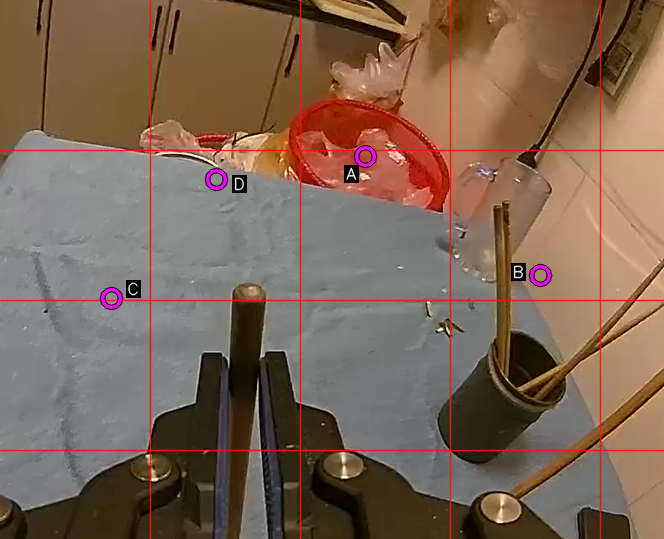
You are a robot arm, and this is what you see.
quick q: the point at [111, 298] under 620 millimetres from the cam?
Yes.
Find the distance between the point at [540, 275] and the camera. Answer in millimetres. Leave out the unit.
826
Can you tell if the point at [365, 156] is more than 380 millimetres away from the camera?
Yes.
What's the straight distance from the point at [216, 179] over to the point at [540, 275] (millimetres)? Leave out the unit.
556
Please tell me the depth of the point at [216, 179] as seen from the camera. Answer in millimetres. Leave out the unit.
626
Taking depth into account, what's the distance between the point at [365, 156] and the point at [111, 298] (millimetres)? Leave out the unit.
566
